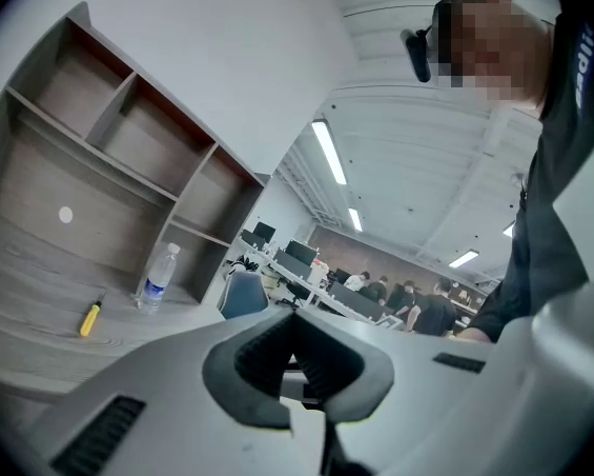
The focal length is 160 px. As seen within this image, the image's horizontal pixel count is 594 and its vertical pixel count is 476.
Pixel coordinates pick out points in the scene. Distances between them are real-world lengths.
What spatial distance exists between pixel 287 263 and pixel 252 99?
2.53m

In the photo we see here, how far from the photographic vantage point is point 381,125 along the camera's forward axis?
1.58 meters

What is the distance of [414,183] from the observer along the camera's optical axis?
2.10 m

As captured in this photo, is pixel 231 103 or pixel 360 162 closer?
pixel 231 103

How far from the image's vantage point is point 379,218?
12.118ft

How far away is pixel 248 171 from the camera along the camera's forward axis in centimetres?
53.1

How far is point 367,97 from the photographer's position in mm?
1320

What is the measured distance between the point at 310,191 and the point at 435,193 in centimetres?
281.5

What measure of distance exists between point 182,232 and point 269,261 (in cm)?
250.7

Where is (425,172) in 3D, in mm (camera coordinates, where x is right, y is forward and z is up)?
(1795, 1782, 907)

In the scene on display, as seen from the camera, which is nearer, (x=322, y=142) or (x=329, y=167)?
(x=322, y=142)

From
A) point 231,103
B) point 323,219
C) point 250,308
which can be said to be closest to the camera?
point 231,103

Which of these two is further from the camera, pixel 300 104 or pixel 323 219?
pixel 323 219

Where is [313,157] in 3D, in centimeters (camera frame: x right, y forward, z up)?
(32.8, 283.5, 154.1)

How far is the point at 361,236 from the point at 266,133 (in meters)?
4.39

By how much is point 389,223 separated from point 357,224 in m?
0.80

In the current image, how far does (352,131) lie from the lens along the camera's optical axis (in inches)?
74.19

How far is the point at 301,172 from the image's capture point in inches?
132.19

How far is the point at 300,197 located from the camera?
4.30 m

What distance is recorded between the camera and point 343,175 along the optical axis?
224.8 cm

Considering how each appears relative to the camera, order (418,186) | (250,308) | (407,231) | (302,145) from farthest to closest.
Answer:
(407,231) → (302,145) → (418,186) → (250,308)

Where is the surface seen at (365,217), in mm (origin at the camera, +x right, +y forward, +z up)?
(1811, 4016, 539)

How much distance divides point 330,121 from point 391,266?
3844mm
